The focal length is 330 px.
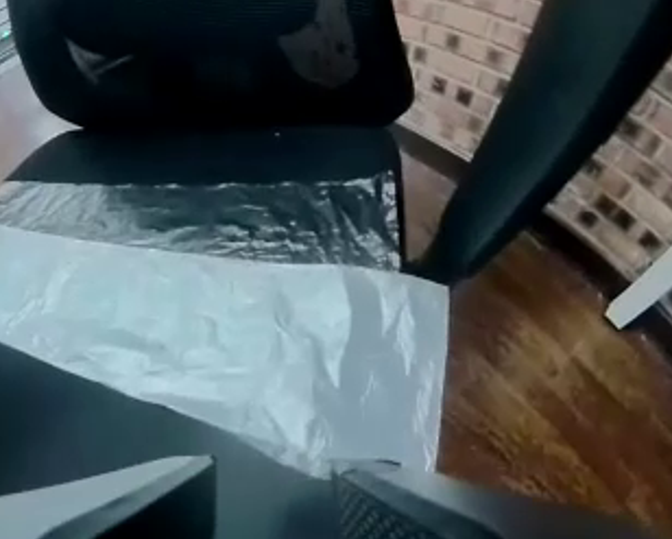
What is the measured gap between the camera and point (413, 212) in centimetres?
86.8

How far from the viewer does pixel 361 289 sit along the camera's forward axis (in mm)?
191

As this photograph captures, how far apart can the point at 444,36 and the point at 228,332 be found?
2.780ft

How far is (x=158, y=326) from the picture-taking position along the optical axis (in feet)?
0.562

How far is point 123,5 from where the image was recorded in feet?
0.781

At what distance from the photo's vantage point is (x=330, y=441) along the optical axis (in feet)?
0.492

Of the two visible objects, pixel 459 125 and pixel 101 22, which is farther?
pixel 459 125

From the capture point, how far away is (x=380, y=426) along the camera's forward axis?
0.156 meters

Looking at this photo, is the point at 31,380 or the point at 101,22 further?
the point at 101,22

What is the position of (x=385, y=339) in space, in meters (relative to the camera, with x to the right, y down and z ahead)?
(0.028, 0.038, 0.180)

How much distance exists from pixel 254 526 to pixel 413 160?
986mm

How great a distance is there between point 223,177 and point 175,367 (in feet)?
0.524

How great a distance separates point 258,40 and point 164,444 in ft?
1.084

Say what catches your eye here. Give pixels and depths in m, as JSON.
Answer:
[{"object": "sheet", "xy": [204, 324], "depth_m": 0.175}]

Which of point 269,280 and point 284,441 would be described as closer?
point 284,441

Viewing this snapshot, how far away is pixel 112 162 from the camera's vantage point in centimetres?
27.4

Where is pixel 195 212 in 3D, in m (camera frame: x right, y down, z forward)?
(-0.103, -0.044, 0.228)

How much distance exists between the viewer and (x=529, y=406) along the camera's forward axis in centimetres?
59.3
